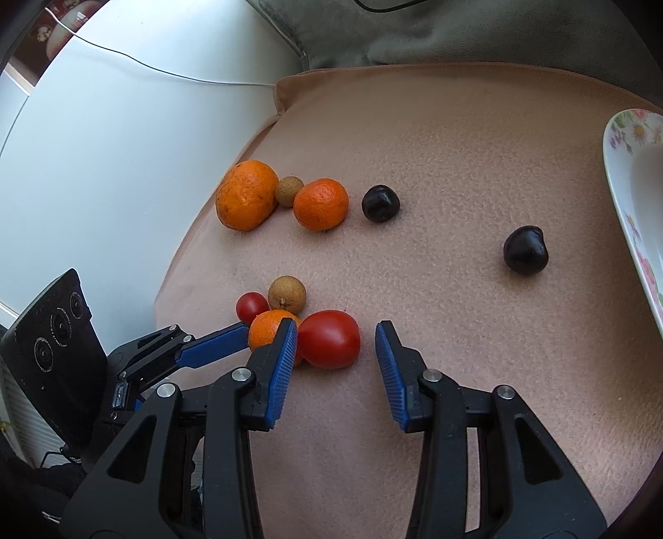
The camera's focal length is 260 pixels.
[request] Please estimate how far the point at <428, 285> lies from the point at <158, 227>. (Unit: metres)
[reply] 0.362 m.
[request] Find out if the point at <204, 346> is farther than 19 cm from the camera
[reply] No.
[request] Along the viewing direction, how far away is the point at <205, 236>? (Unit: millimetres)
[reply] 307 mm.
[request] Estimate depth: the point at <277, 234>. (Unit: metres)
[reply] 0.221 m.
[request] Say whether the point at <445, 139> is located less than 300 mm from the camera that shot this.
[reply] Yes.
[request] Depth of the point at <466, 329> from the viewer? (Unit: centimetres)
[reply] 10.8 cm.
